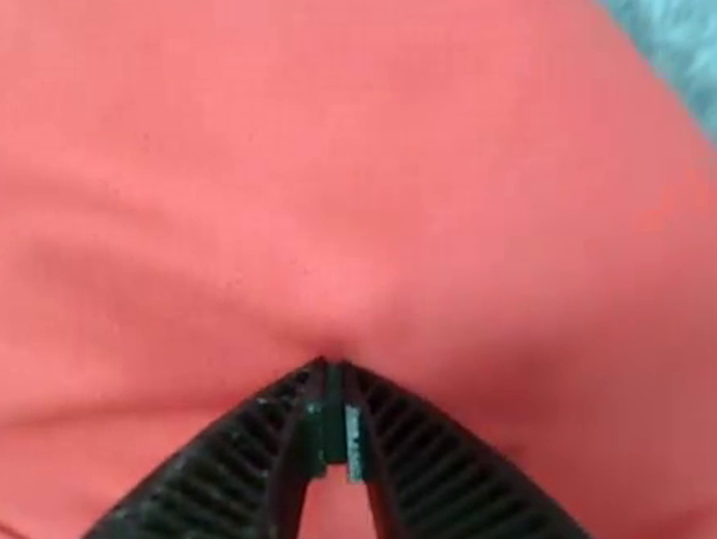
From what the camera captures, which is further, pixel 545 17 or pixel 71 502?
pixel 71 502

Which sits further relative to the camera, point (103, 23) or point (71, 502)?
point (71, 502)

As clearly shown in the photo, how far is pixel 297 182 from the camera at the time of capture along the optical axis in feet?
0.34

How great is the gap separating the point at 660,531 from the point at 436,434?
4.5cm

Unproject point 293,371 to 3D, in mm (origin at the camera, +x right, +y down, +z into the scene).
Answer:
(-10, 16, 116)

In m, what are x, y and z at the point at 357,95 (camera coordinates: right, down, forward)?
(0.000, -0.023, 0.099)

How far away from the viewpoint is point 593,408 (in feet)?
0.38

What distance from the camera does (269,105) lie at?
100 millimetres

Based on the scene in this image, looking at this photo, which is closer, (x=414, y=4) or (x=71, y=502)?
(x=414, y=4)

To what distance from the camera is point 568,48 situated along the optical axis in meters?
0.09

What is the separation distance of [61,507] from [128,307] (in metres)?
0.04

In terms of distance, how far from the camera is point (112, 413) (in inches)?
4.81

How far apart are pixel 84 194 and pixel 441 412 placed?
0.06 metres

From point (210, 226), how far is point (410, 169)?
30 millimetres

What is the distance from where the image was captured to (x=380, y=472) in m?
0.10

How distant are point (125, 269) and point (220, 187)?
0.02m

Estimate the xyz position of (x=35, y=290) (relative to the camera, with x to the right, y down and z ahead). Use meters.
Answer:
(-0.048, 0.003, 0.114)

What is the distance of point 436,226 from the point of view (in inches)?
4.15

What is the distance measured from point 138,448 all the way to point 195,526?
3.7 centimetres

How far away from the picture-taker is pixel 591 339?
0.360ft

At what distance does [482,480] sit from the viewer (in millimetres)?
98
